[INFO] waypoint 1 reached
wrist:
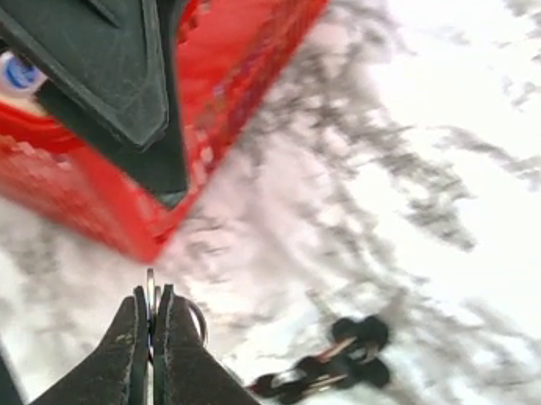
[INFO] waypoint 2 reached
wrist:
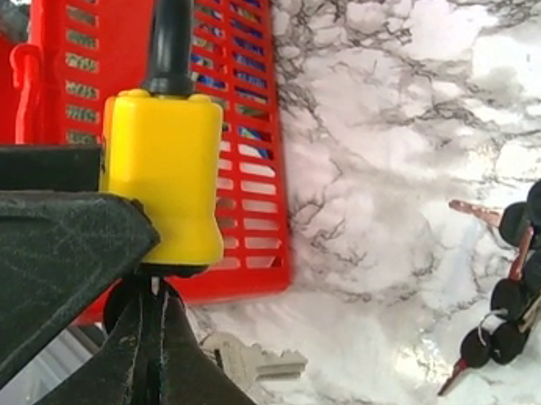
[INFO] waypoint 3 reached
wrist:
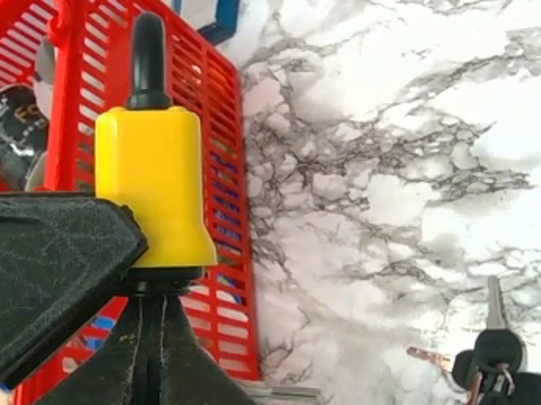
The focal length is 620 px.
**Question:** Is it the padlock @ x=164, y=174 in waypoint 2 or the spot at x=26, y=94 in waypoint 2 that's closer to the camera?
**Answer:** The padlock @ x=164, y=174 in waypoint 2.

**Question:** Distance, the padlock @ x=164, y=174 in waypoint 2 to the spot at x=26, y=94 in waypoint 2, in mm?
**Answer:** 236 mm.

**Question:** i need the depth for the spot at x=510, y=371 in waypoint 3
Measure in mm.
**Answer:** 390 mm.

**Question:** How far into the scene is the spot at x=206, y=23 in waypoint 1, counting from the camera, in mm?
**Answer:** 453 mm.

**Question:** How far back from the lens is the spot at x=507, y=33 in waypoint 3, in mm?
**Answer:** 479 mm.

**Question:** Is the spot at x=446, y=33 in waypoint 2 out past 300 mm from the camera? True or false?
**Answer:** True.

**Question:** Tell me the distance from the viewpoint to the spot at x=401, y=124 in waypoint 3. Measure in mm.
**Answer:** 514 mm.

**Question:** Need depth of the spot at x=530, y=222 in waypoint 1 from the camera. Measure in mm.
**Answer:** 545 mm.

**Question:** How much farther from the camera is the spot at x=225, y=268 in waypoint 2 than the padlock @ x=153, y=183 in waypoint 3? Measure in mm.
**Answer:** 314 mm.

